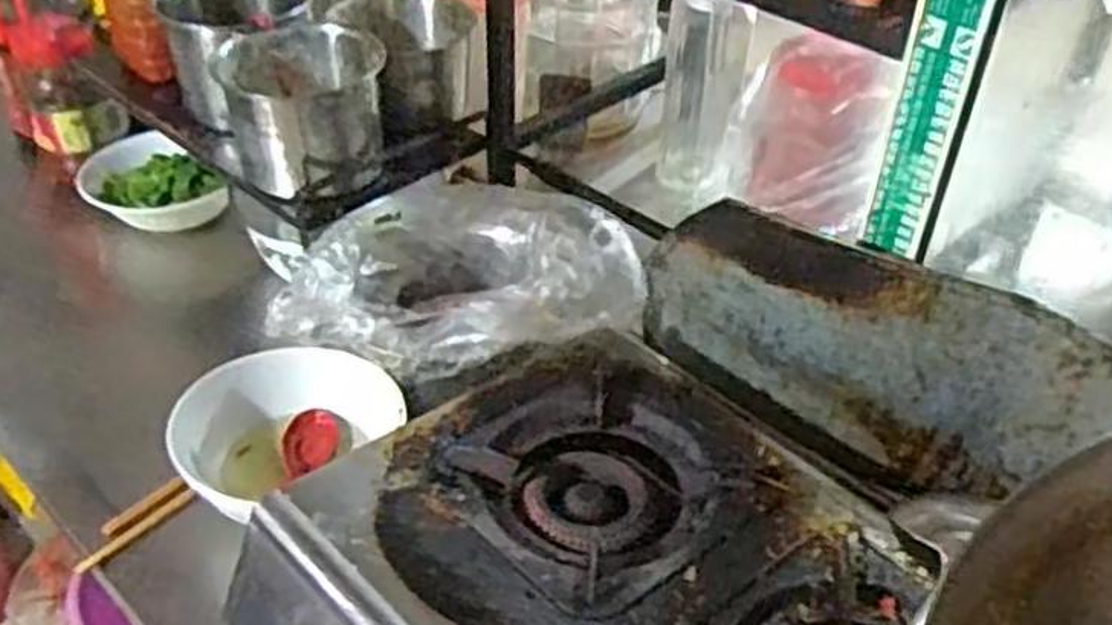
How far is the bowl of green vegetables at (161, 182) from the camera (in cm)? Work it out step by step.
Edges: (74, 185), (227, 185)
Real size ~ 15.6 cm
Size in the image = 227 - 74 = 153 px
Focal length ~ 1030 px
Depth = focal length * real size / size in the image = 1030 * 15.6 / 153 = 105.0 cm
